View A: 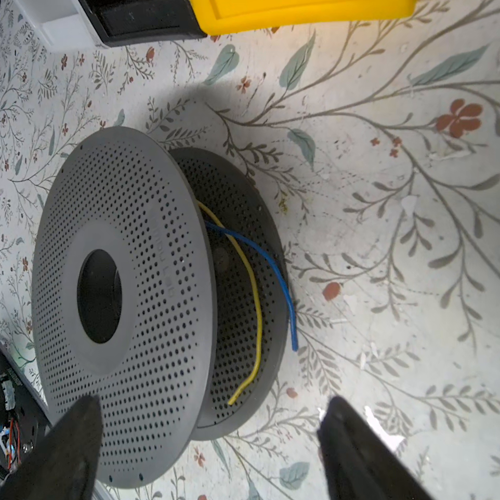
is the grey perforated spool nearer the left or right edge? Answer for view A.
left
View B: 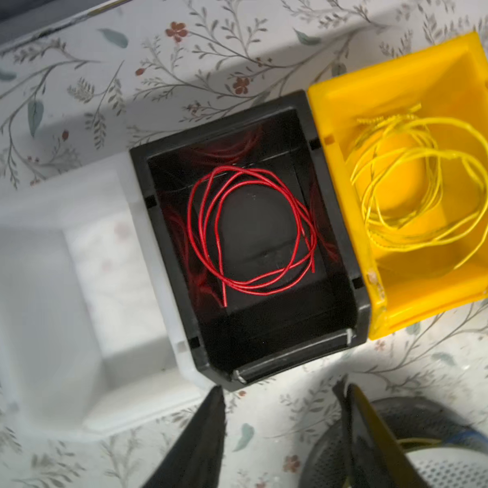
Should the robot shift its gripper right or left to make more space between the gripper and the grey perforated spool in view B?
left
